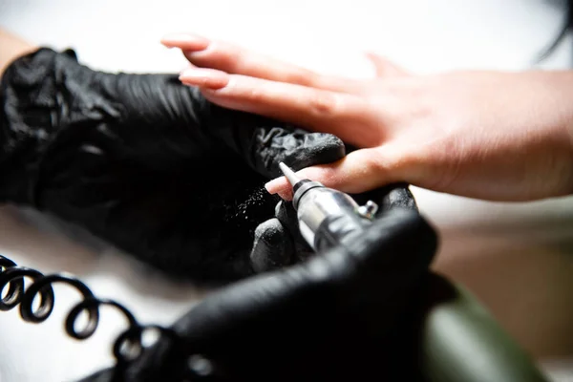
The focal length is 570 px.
Is the width of the manicure drill handpiece above 4.4cm? Answer: No
